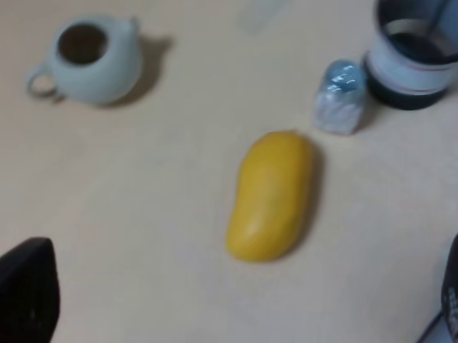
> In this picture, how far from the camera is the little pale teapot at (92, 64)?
445mm.
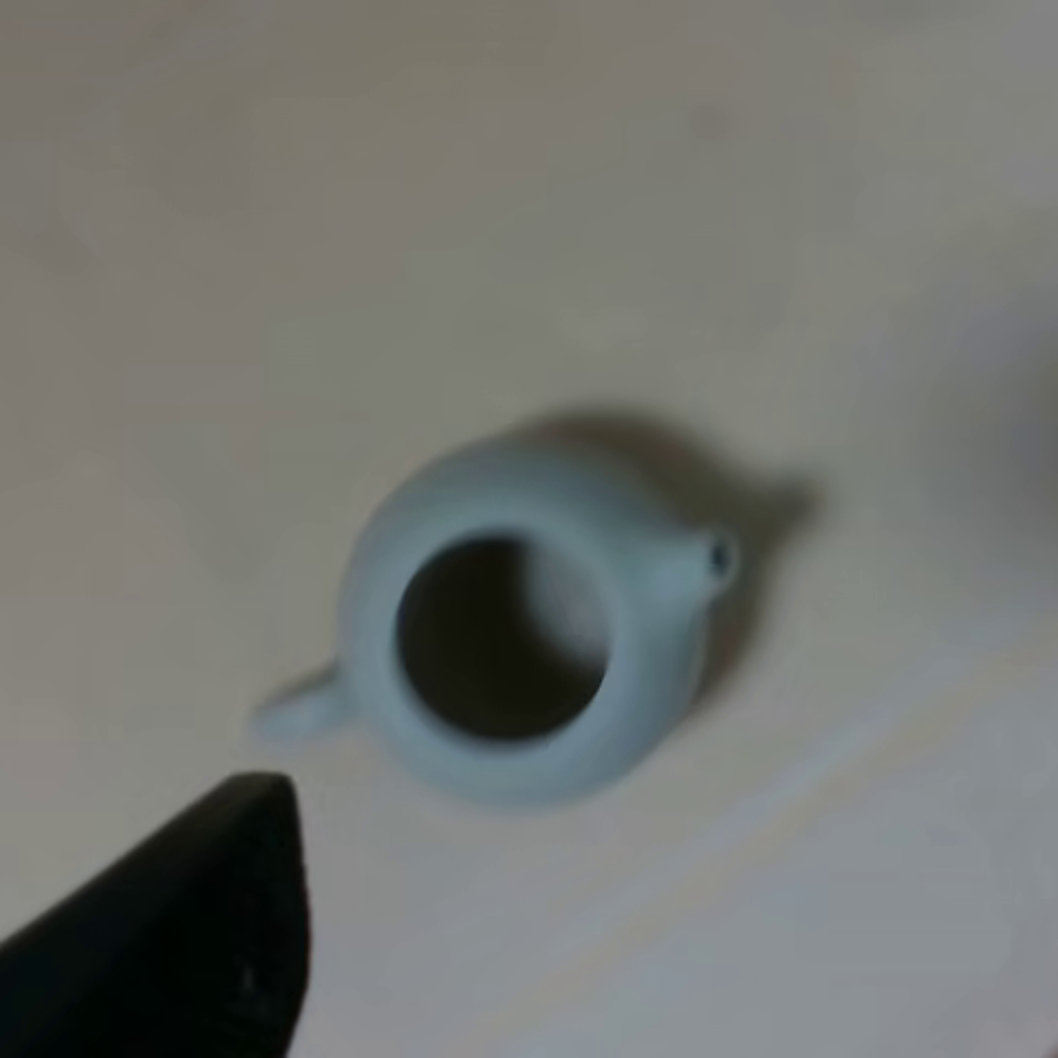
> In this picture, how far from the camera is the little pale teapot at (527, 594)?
345mm.
